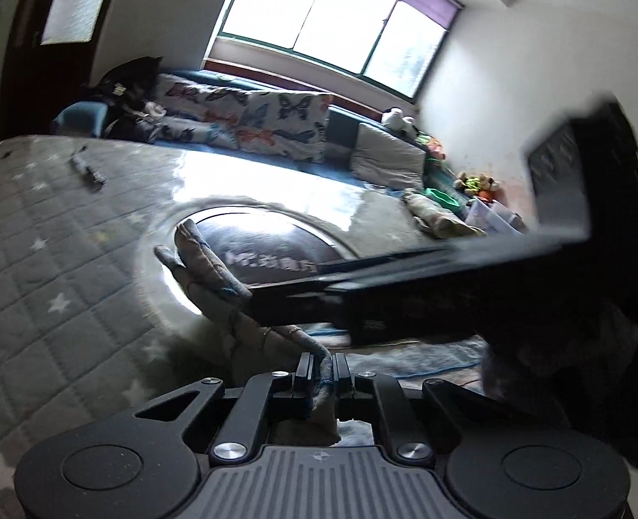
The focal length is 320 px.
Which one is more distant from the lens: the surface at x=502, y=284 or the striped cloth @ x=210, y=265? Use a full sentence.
From the camera's viewpoint, the farther of the surface at x=502, y=284 and the striped cloth @ x=210, y=265 is the striped cloth @ x=210, y=265.

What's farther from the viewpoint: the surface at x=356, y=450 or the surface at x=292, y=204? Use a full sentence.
Checking the surface at x=356, y=450 against the surface at x=292, y=204, the farther from the camera turns out to be the surface at x=292, y=204.

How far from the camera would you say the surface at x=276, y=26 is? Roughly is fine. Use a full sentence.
Looking through the camera, the surface at x=276, y=26 is about 90in away.

